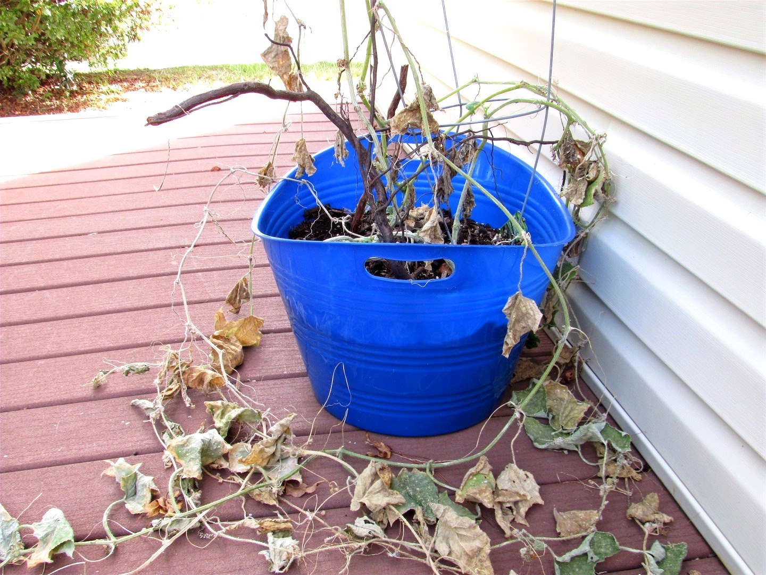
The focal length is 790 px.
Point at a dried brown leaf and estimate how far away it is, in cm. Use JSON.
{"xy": [282, 57], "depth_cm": 88.1}
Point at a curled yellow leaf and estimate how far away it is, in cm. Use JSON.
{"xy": [240, 329], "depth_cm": 116.3}
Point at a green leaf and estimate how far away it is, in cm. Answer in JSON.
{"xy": [576, 436], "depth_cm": 99.3}
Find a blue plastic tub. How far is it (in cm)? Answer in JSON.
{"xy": [407, 320], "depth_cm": 89.8}
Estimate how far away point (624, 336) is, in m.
1.048
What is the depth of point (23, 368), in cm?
115.3
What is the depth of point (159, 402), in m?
1.053
